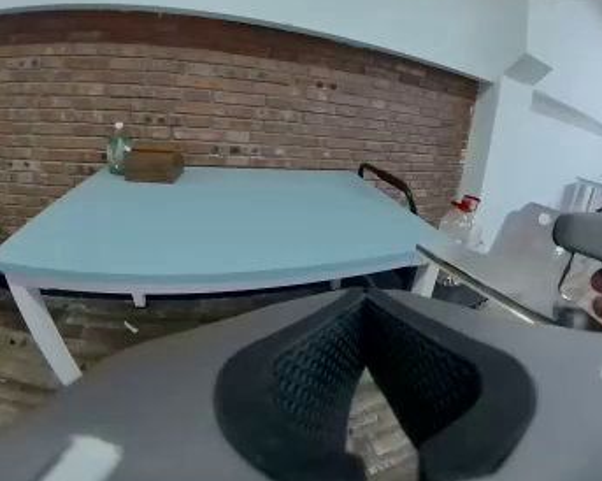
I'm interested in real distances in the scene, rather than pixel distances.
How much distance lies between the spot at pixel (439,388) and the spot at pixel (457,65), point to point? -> My estimate is 1620 millimetres.
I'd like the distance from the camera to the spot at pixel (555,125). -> 1649 millimetres or so.
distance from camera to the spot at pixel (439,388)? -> 74 millimetres or so.
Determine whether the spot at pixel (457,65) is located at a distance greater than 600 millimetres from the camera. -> yes
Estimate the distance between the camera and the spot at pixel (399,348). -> Looks like 92 millimetres.
